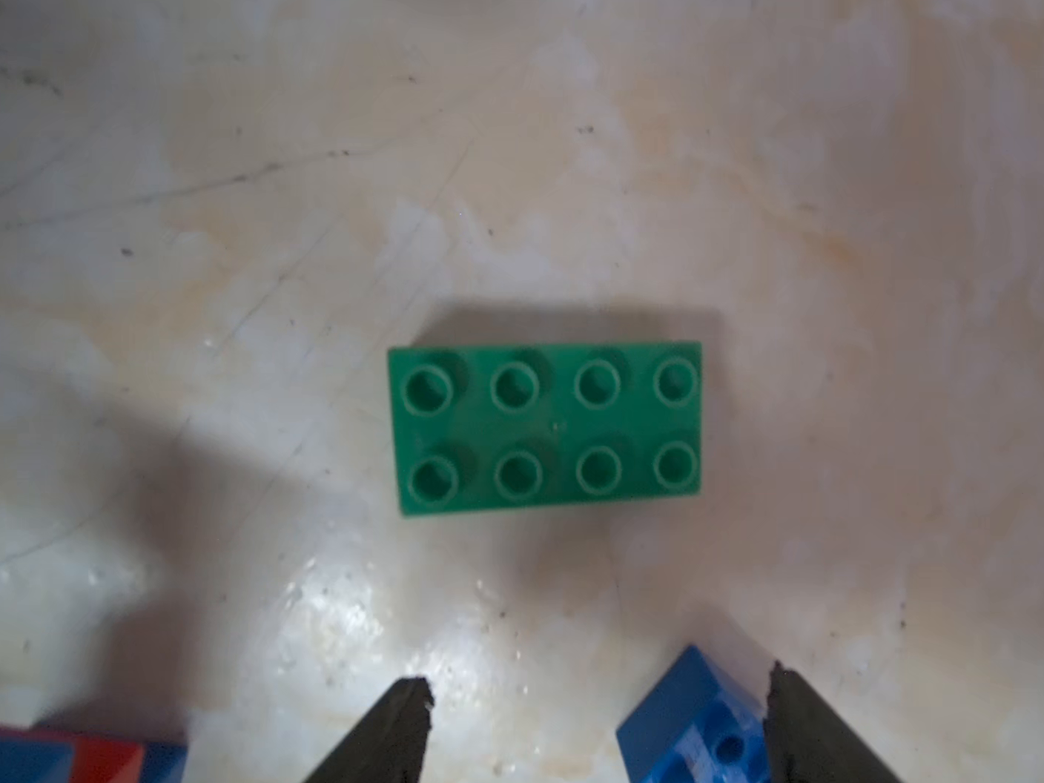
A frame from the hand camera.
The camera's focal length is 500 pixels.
Measured from the camera, the eight-stud brick @ (x=544, y=428) is 4 inches away.
The camera is separated from the small brick @ (x=702, y=755) by 5 inches.
